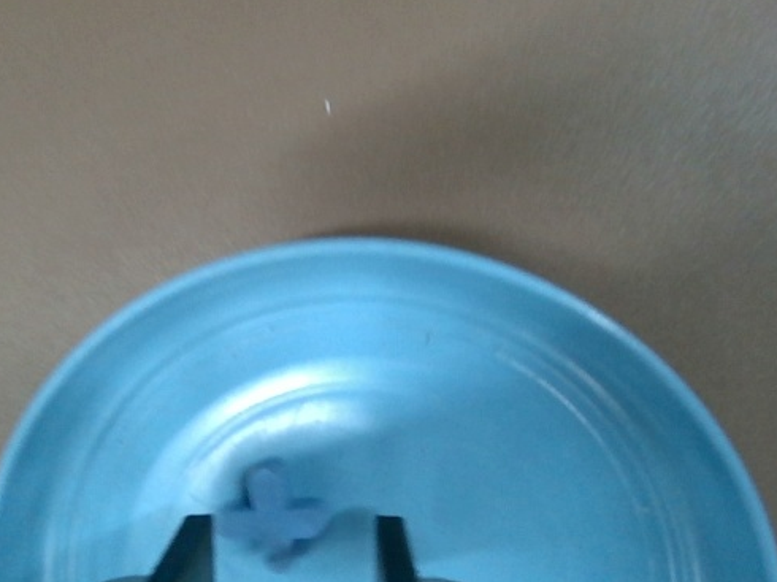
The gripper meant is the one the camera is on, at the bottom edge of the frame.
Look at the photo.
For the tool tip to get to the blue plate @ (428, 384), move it 4 centimeters to the right, 5 centimeters up and 0 centimeters forward.
